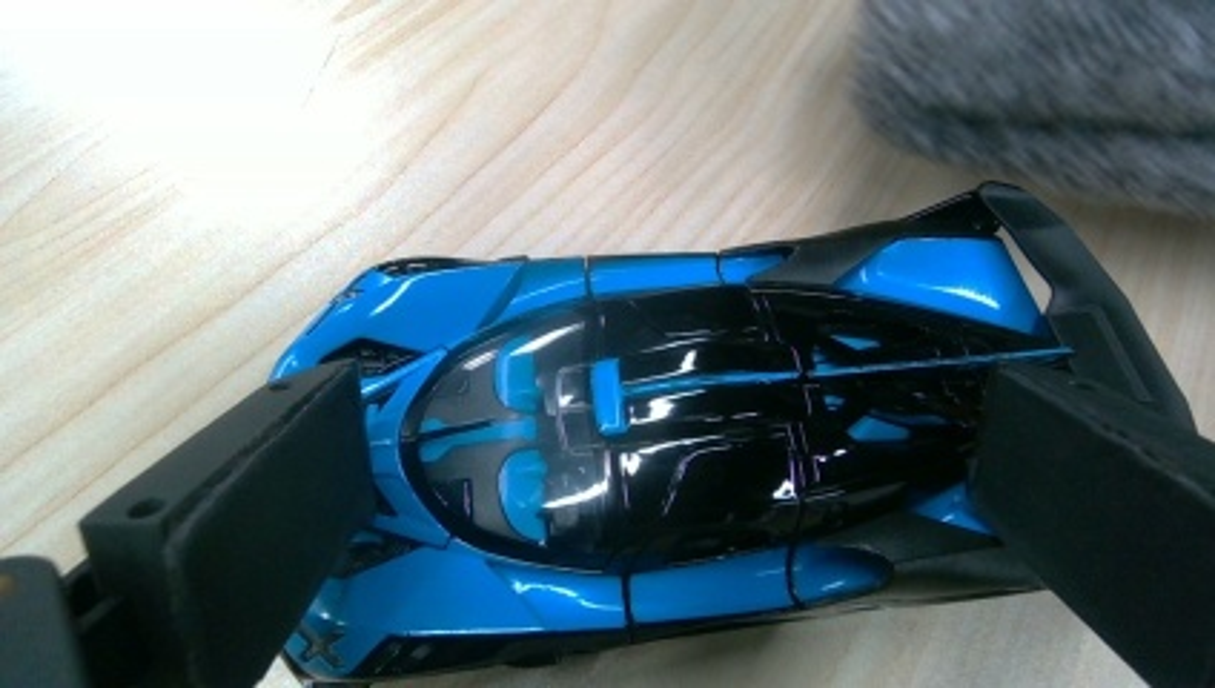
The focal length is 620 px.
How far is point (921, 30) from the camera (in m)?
0.132
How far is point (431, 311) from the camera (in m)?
0.102
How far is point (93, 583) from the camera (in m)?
0.051
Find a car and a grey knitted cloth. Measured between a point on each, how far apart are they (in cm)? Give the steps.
Car: pixel (671, 425), depth ≈ 8.5 cm
Grey knitted cloth: pixel (1053, 93), depth ≈ 12.5 cm
Gap in the image plane ≈ 10.3 cm
Depth gap = 12.5 − 8.5 = 4.0 cm
Distance = √(gap in the image plane² + depth gap²) = √(10.3² + 4.0²) = 11.0 cm
